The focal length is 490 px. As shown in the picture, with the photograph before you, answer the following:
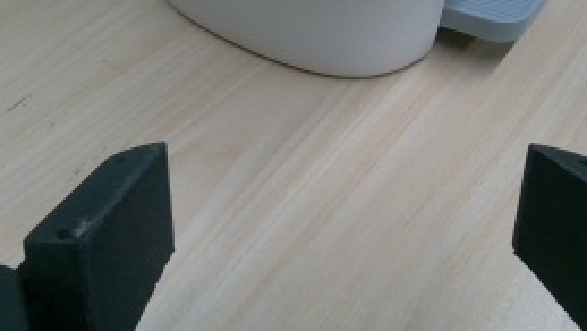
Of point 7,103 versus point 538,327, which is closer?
point 538,327

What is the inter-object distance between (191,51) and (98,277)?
0.636 feet

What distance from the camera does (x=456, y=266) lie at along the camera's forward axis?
17.2cm

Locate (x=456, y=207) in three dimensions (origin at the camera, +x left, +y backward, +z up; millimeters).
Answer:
(-62, -185, -16)

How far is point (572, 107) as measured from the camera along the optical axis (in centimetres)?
21.0

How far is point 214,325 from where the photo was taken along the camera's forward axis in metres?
0.166

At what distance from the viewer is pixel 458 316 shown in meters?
0.162

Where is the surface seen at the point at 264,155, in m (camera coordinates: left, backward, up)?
(0.012, -0.206, 0.005)

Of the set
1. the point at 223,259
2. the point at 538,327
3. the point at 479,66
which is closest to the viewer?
the point at 538,327

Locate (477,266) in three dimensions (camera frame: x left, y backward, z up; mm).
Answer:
(-64, -171, -35)

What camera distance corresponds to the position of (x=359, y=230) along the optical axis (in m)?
0.183

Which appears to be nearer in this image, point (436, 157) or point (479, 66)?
point (436, 157)

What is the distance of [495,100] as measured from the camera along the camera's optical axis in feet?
0.707

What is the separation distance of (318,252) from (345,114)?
6.7 cm

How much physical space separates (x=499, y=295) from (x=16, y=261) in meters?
0.172

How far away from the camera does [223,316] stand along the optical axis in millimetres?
168

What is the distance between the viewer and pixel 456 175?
194mm

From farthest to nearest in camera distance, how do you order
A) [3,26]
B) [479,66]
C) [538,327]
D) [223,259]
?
1. [3,26]
2. [479,66]
3. [223,259]
4. [538,327]

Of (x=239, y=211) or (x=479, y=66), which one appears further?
(x=479, y=66)

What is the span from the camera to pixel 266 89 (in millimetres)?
228

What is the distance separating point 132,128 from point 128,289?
0.491 ft

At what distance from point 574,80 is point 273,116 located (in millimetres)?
138

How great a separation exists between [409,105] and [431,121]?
13 mm
